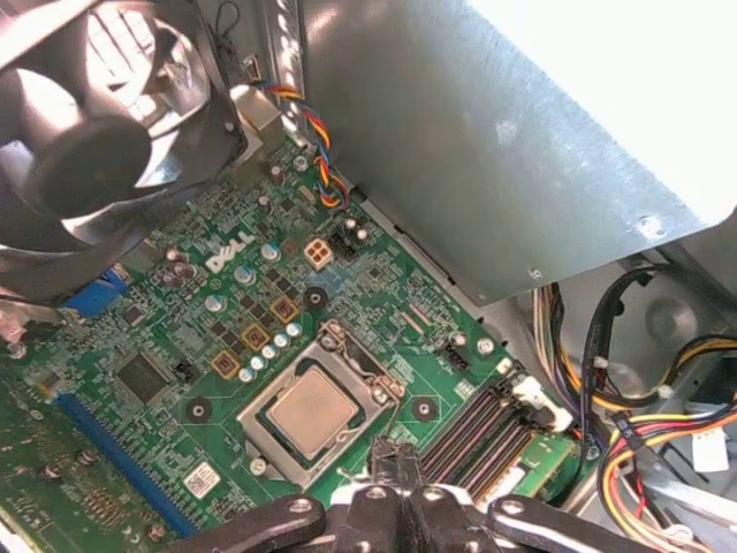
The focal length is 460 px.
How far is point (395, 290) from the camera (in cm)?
23.3
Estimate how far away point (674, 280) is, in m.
0.258
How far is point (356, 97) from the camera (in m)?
0.174
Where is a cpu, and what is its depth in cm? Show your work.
Location: (311, 408)
Edge pixels: (286, 437), (339, 386)
Span in pixels = sqrt((339 - 286)**2 + (437 - 386)**2) = 74 px
Real span ~ 3.4 cm
Distance = focal length * real span / span in pixels = 460 * 3.4 / 74 = 21.1 cm
